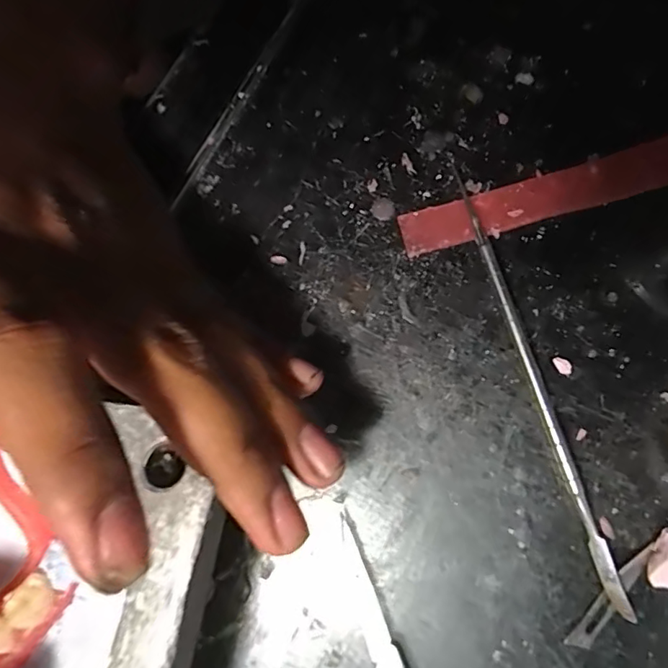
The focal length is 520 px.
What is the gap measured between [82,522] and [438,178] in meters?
0.145

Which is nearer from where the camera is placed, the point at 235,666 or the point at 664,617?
the point at 664,617

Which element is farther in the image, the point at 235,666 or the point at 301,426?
the point at 235,666

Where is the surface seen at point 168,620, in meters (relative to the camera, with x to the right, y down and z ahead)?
(-0.037, 0.067, 0.151)

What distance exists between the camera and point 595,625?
0.540 ft

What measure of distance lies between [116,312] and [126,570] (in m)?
0.059

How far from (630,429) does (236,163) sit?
0.177 meters

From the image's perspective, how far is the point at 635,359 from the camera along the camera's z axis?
0.168 m

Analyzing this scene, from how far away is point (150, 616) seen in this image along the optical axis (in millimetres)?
151

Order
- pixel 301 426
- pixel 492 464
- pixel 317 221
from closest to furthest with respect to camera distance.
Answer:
pixel 301 426 < pixel 492 464 < pixel 317 221

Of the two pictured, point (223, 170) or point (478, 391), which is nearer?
point (478, 391)

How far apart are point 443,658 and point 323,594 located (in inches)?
1.63

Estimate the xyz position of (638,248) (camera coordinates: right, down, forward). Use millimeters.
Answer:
(112, -31, 169)

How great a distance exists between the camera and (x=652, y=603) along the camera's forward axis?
0.162 meters

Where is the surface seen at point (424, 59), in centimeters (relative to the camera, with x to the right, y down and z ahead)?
(3.7, -11.4, 19.4)

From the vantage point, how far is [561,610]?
16.8cm

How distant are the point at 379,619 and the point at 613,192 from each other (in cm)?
16.5

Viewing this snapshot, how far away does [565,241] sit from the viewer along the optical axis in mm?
176

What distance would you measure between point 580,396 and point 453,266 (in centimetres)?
6.3

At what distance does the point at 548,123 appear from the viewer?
17.8cm

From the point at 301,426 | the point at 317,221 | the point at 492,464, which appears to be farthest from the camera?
the point at 317,221

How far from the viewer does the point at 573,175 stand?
17.5 centimetres

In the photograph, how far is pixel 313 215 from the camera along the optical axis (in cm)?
19.8
